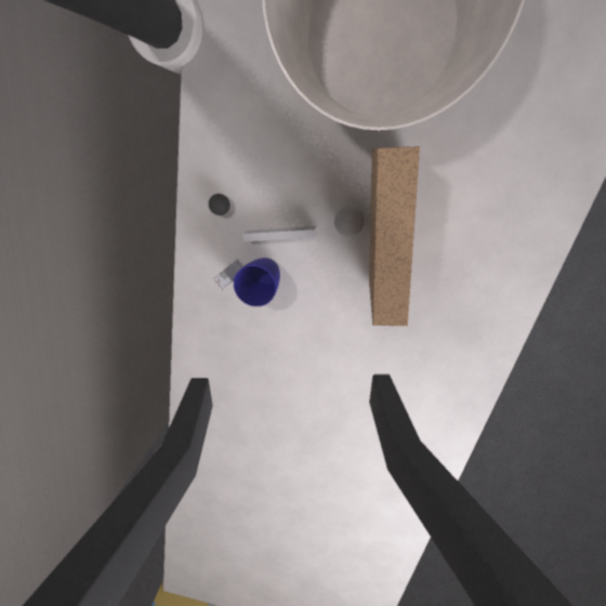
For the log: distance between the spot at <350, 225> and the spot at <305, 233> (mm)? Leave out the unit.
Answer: 63
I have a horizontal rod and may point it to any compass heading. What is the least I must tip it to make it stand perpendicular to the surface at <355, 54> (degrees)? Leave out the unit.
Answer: 90
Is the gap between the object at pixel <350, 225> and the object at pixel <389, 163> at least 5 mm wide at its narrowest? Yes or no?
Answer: yes
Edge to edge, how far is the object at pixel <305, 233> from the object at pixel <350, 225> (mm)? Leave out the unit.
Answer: 26
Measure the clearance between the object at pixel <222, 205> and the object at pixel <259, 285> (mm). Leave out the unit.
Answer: 74
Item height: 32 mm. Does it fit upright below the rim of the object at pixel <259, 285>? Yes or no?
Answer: yes
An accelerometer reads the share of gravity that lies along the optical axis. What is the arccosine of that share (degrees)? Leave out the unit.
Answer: 24
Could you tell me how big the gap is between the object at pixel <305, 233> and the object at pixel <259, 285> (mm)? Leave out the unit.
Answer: 25
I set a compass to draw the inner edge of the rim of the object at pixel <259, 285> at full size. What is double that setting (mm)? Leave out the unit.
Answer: 57
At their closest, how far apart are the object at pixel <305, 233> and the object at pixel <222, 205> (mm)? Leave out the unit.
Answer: 36
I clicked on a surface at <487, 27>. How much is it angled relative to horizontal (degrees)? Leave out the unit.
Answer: 81
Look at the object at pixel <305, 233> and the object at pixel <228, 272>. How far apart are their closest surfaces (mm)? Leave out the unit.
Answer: 37
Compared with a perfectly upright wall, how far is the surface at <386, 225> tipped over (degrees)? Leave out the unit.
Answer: 90
